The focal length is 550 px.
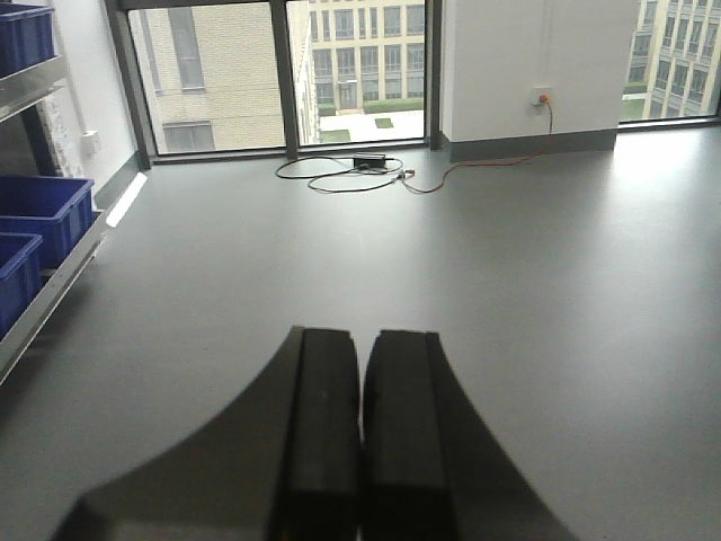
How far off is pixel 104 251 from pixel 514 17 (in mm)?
2123

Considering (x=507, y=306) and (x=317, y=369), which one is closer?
(x=317, y=369)

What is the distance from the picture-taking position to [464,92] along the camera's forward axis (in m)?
2.78

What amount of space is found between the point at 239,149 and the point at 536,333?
6.929ft

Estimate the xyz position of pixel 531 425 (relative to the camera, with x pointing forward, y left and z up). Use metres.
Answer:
(1.280, -0.429, -0.412)

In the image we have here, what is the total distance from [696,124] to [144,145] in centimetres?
302.2

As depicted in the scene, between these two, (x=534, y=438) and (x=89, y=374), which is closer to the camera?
(x=534, y=438)

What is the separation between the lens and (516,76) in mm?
2752

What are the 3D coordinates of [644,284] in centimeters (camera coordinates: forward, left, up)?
(176.0, -94.9, -12.1)

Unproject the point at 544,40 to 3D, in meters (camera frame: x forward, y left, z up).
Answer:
(2.686, -0.966, 0.992)

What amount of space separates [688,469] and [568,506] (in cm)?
28.3

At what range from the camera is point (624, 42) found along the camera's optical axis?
2.70 metres

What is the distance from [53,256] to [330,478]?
5.628ft

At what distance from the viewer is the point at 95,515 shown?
0.226 ft

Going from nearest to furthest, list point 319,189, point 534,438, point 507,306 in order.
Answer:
1. point 534,438
2. point 507,306
3. point 319,189

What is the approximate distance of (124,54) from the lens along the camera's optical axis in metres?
2.86

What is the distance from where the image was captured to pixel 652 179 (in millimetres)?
2511

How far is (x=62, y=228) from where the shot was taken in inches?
62.88

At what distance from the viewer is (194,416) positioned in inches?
54.17

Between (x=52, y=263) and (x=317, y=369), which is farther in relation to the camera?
(x=52, y=263)

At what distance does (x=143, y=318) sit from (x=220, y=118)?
1609mm

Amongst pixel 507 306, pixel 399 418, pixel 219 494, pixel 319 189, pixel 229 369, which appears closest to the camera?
pixel 219 494

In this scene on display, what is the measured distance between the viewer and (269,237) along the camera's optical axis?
226.0cm
